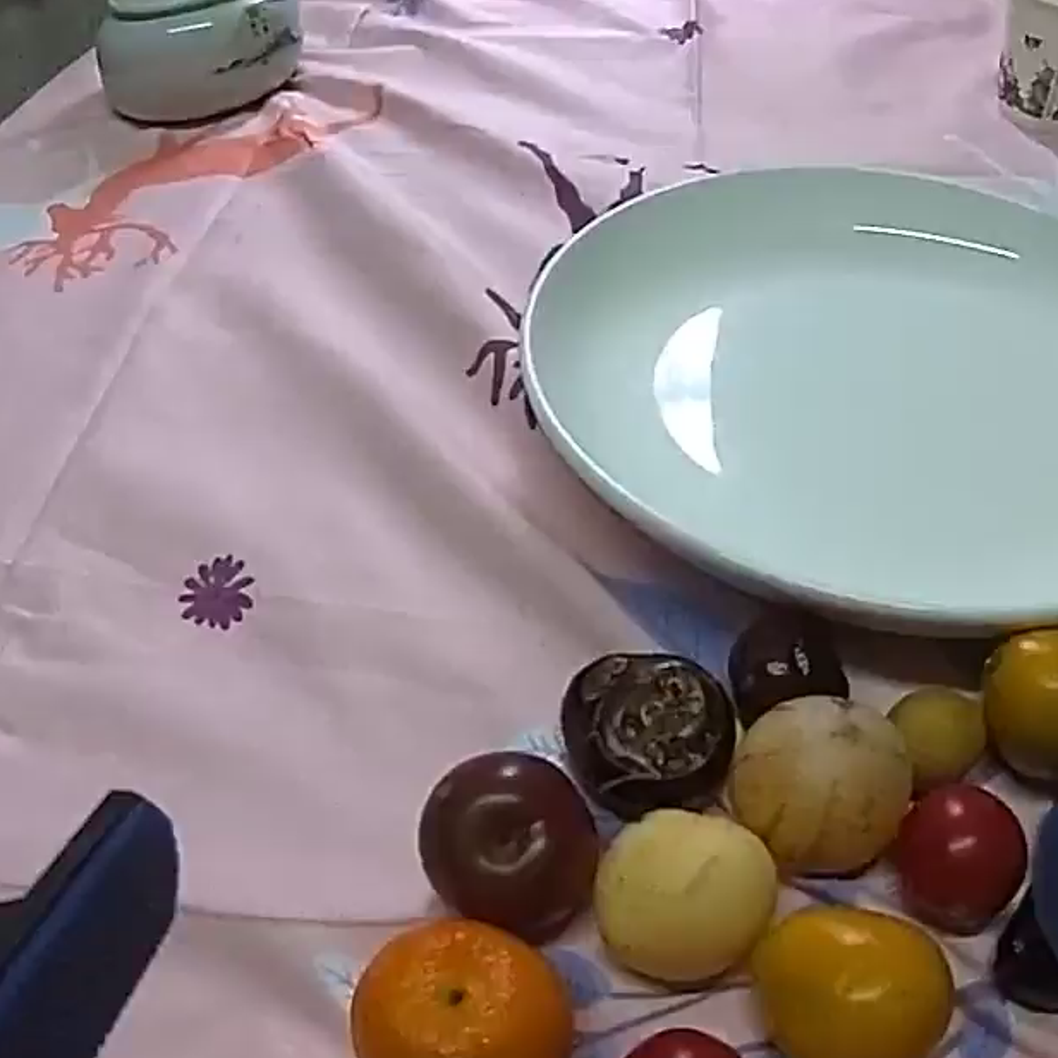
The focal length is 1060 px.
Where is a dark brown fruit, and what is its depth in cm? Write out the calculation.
Position in the image: (643, 720)
Endpoints: (565, 749), (732, 711)
Apparent span = √((732 - 565)² + (749 - 711)²) = 171 px
Actual span ≈ 4.1 cm
Distance = focal length · actual span / apparent span = 1060 · 4.1 / 171 = 25.4 cm
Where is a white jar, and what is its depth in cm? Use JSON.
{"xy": [203, 36], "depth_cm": 56.0}
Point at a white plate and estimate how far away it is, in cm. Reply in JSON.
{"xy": [900, 402], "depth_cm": 35.8}
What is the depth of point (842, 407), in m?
0.35
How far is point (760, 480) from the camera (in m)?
0.33
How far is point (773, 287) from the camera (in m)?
0.41
